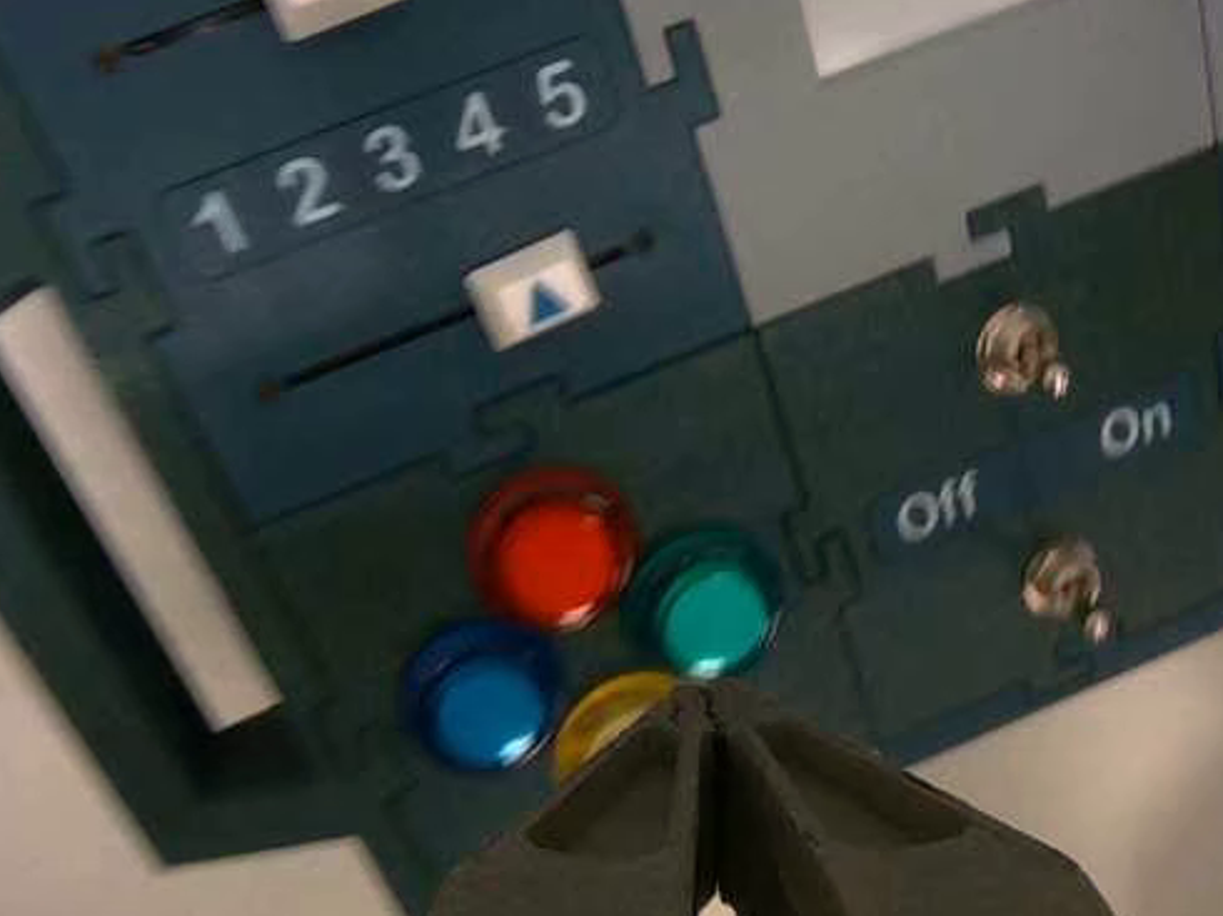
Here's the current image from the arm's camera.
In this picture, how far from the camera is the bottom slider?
17.5 cm

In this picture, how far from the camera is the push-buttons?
19.7 cm

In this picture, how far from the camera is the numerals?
17.7 cm

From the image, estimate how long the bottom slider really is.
2.0 cm

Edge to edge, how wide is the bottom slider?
1.4 cm

